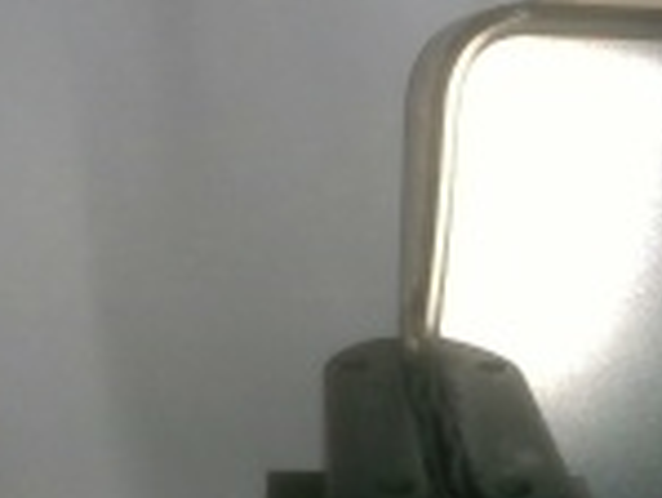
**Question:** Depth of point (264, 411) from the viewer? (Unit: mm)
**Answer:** roughly 177 mm

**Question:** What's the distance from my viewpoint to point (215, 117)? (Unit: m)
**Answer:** roughly 0.191 m

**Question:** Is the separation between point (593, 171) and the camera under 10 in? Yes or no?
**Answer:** yes

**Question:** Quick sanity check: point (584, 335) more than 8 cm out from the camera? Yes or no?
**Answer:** yes

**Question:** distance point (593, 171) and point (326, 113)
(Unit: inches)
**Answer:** roughly 4.0 in

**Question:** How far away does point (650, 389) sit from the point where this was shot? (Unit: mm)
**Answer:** roughly 112 mm

